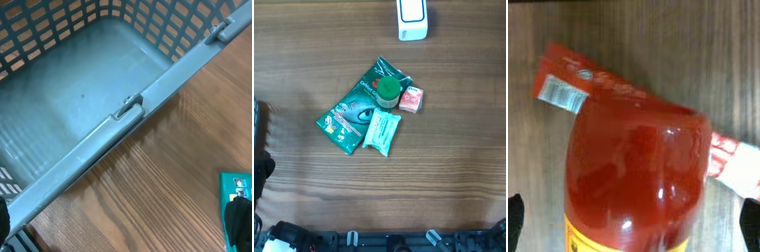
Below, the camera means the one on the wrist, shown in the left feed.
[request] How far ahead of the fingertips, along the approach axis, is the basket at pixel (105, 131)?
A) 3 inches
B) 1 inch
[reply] A
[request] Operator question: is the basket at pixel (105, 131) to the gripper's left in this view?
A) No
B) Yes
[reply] B
